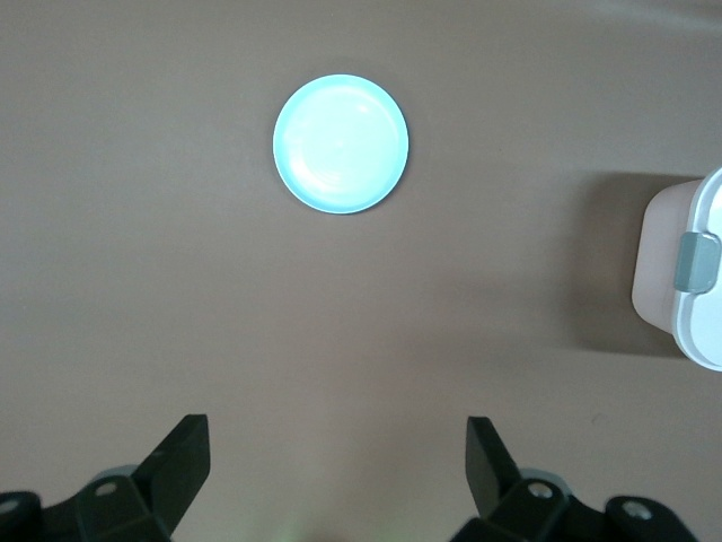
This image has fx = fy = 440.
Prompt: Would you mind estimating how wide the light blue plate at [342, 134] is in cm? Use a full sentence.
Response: The span of the light blue plate at [342, 134] from edge to edge is 18.4 centimetres.

